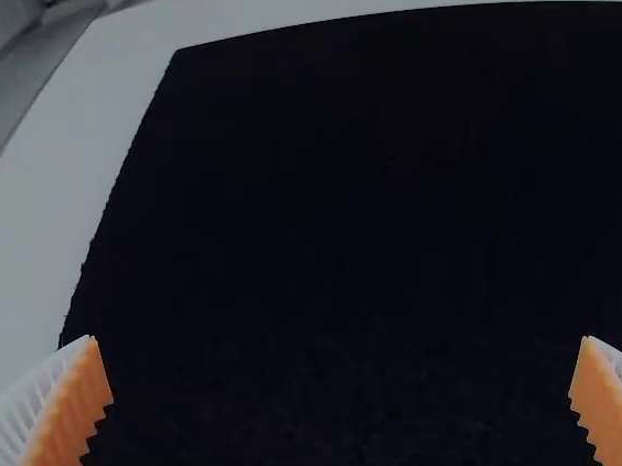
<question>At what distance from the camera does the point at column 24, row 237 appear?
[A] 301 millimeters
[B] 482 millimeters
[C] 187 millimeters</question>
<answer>B</answer>
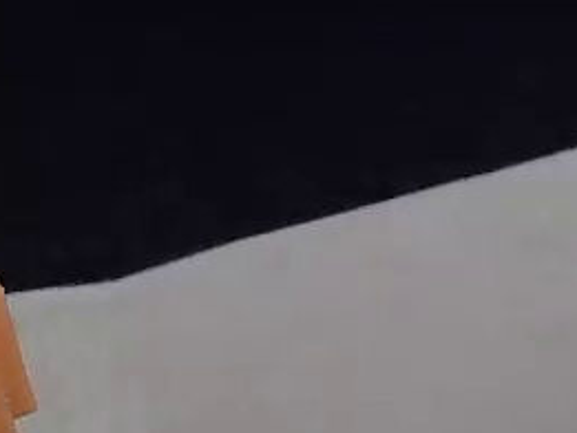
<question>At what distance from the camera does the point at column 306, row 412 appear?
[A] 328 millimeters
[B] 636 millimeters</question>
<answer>A</answer>
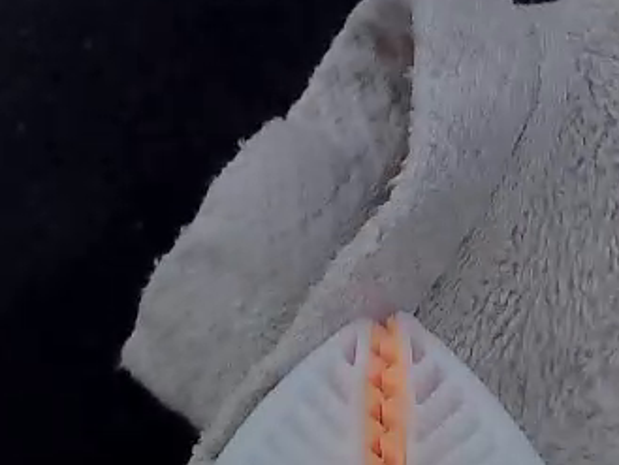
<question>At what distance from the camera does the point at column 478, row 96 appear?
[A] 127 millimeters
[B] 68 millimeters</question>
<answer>A</answer>
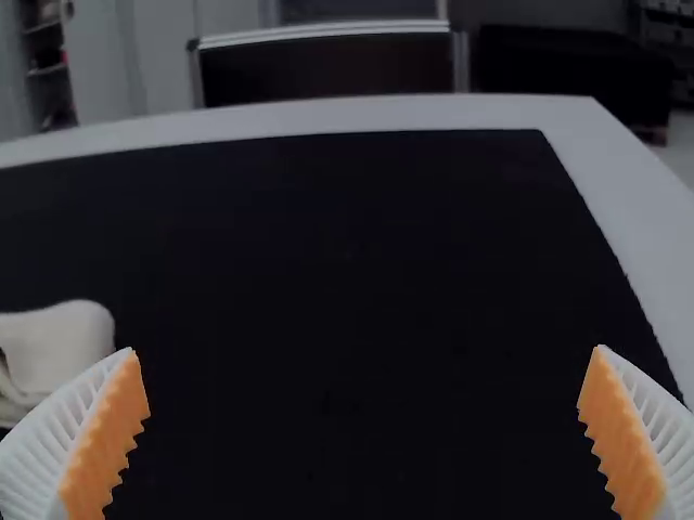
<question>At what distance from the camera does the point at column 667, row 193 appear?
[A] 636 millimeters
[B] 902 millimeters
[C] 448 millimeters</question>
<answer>A</answer>
